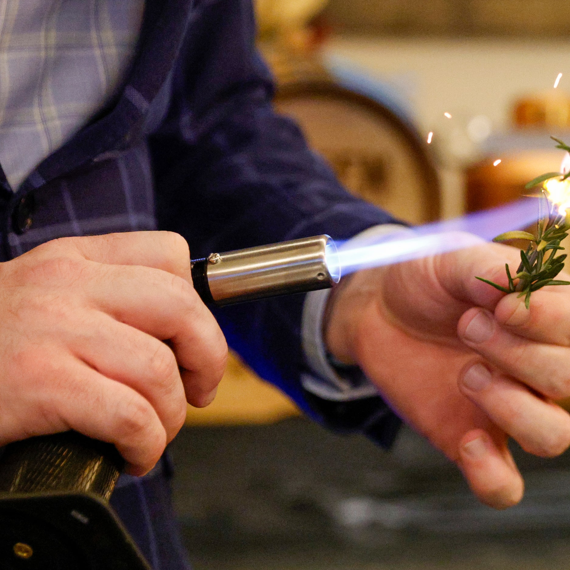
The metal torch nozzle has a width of 2.3 centimeters.
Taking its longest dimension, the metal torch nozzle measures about 6.5 centimeters.
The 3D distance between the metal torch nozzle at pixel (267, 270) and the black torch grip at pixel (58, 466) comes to 12.3 centimeters.
